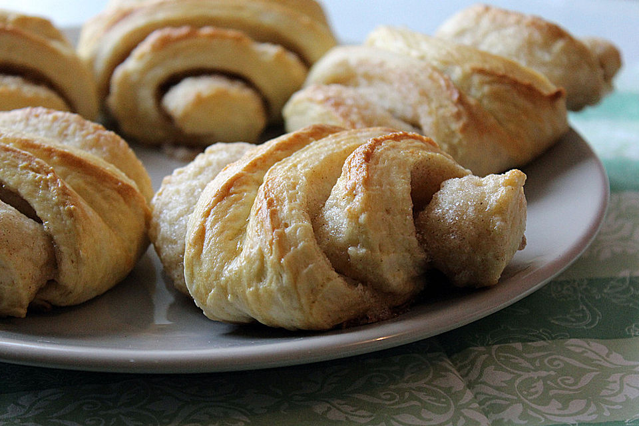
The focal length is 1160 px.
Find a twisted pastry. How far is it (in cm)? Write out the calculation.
Position in the image: (333, 225)
Edge pixels: (157, 239), (524, 212)
Span in the image = √((524 - 157)² + (239 - 212)²) = 368 px
Physical span ≈ 9.5 cm
Depth = focal length × physical span / span in the image = 1160 × 9.5 / 368 = 29.9 cm
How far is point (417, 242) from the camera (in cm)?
30.2
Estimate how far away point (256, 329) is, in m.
0.305
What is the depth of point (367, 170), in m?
0.299
